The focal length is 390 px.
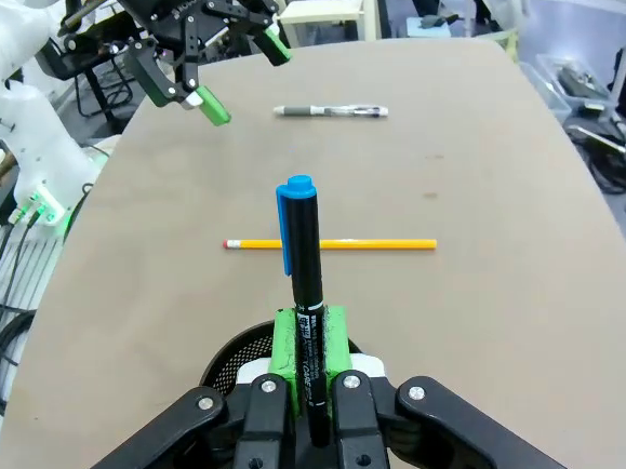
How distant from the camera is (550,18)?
2.441 metres

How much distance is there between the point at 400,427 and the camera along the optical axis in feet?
0.288

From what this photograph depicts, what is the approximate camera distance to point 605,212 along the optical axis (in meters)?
0.314

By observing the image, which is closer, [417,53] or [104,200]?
[104,200]

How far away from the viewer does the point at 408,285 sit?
11.84 inches

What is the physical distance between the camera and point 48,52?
1637mm

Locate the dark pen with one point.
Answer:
(303,251)

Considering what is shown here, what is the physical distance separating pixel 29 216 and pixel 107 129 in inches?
77.80

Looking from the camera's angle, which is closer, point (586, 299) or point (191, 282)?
point (586, 299)

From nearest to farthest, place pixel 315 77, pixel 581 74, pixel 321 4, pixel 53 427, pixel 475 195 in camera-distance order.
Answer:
pixel 53 427
pixel 475 195
pixel 315 77
pixel 321 4
pixel 581 74

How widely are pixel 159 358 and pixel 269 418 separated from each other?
24.0 cm

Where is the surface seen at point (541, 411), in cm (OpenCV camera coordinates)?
(15.8, 12.0, 21.9)

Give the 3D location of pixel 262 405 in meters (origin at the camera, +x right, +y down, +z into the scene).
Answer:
(-0.012, 0.042, 0.090)

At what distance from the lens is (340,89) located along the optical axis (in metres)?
0.502

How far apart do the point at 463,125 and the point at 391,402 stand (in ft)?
1.312

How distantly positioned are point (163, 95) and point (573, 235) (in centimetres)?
37.1

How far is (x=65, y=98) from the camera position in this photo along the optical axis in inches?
108.87

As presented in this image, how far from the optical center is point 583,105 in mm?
1484
